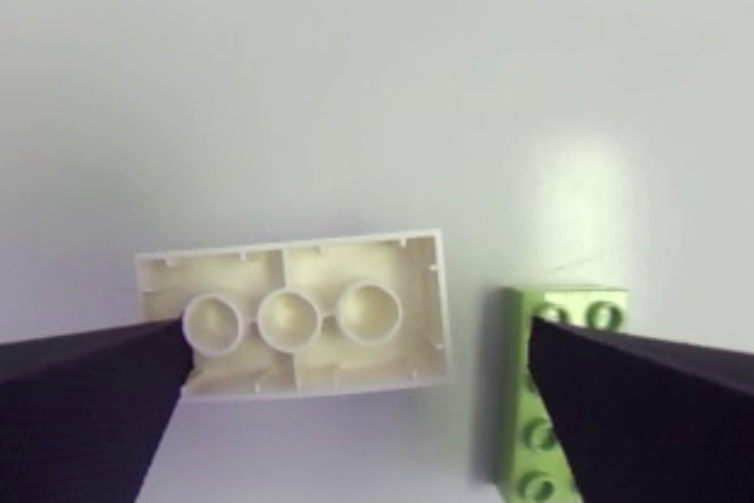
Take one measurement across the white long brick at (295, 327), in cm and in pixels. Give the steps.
Physical span ≈ 3.2 cm
Edges: (288, 244), (301, 394)
Apparent span = √((301 − 288)² + (394 − 244)²) = 151 px
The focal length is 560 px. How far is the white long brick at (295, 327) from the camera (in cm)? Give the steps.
Distance from the camera = focal length × physical span / apparent span = 560 × 3.2 / 151 = 11.9 cm
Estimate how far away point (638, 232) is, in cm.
15.7
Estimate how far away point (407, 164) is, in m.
0.159
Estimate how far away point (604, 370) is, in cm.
8.2
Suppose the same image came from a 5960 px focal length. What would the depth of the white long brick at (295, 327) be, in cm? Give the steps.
Distance from the camera = focal length × physical span / apparent span = 5960 × 3.2 / 151 = 126.3 cm
